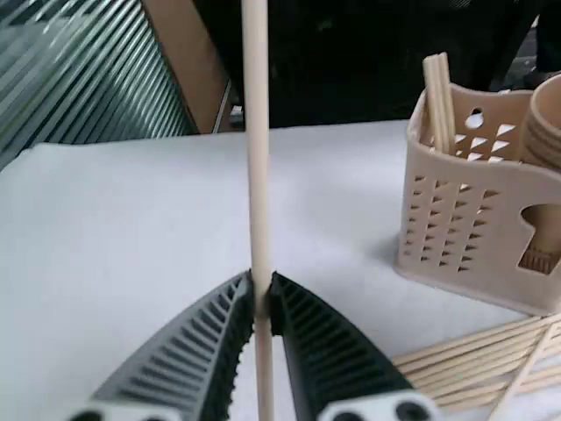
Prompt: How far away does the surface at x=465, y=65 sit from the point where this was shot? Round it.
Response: 0.65 m.

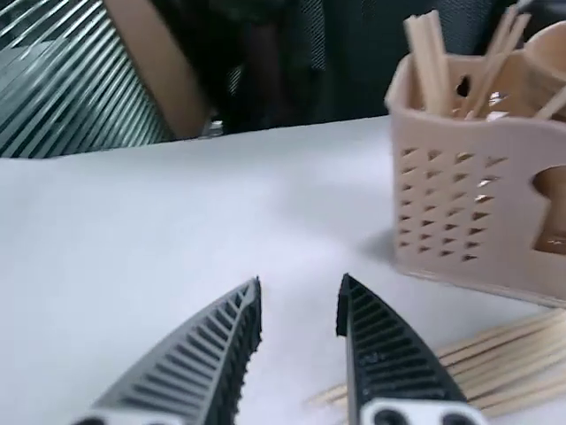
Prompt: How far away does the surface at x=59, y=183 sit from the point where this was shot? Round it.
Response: 0.51 m.

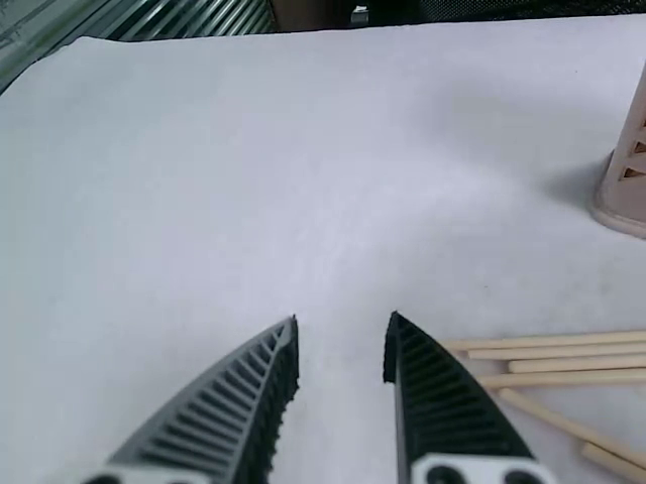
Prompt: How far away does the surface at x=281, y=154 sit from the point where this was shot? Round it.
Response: 0.33 m.

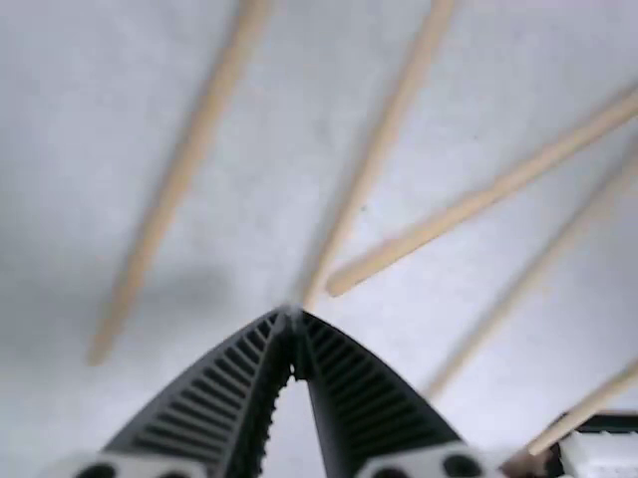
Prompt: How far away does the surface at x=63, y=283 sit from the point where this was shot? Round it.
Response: 0.15 m.

